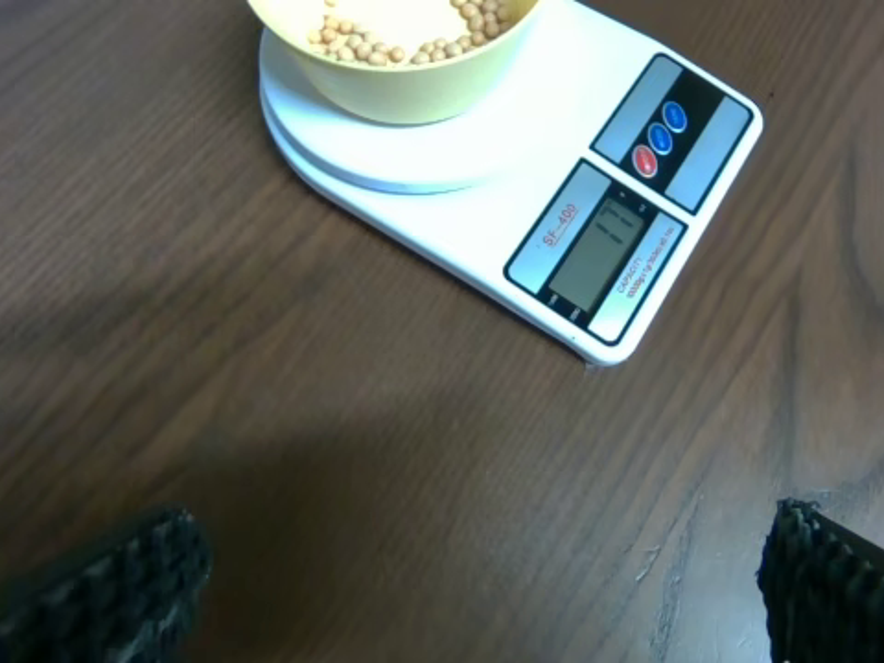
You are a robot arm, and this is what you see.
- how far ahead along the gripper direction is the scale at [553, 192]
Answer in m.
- Around 0.184 m
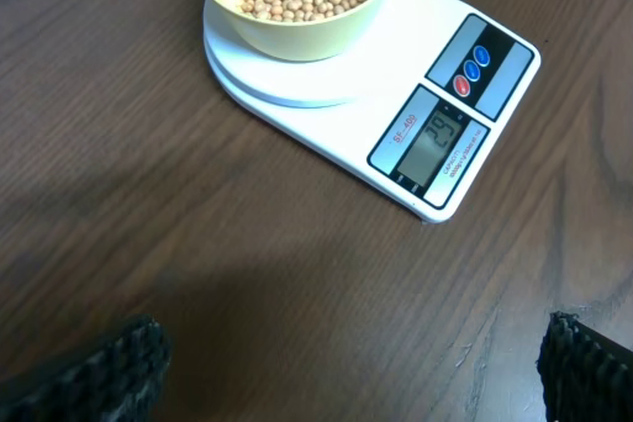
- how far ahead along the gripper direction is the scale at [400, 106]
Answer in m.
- Around 0.184 m
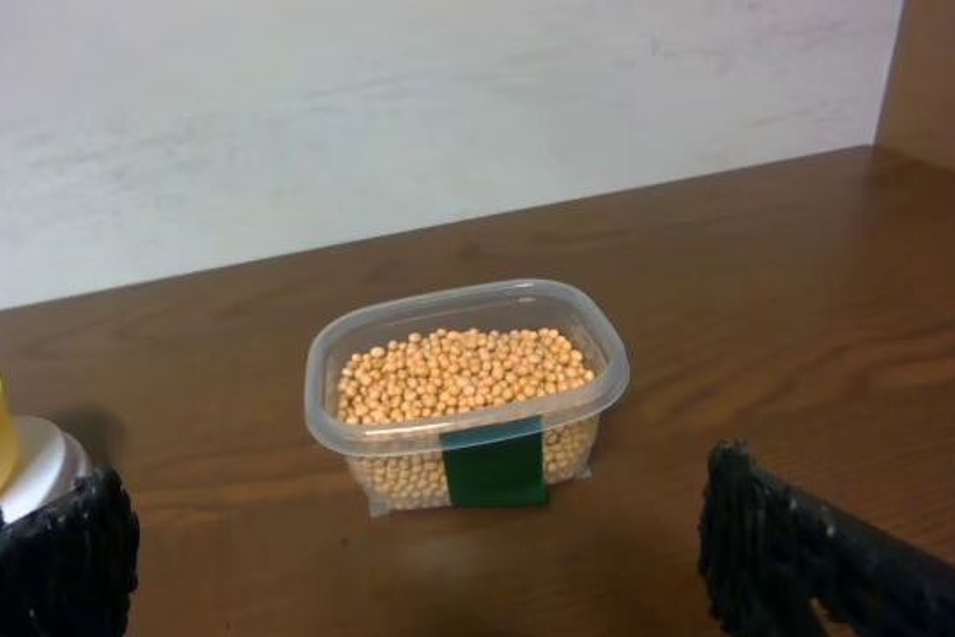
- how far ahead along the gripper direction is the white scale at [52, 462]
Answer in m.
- Around 0.191 m
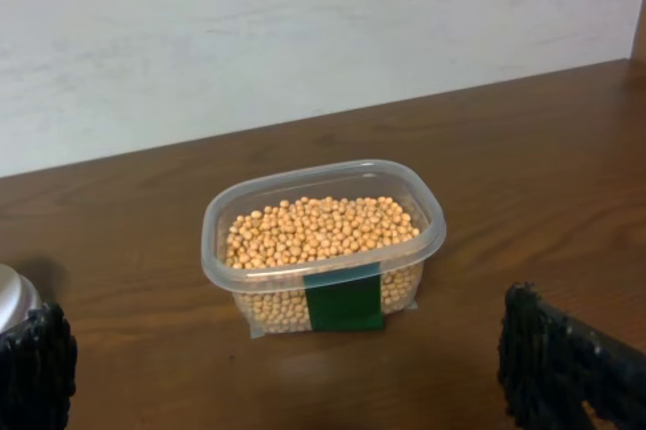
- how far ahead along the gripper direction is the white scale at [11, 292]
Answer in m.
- Around 0.198 m
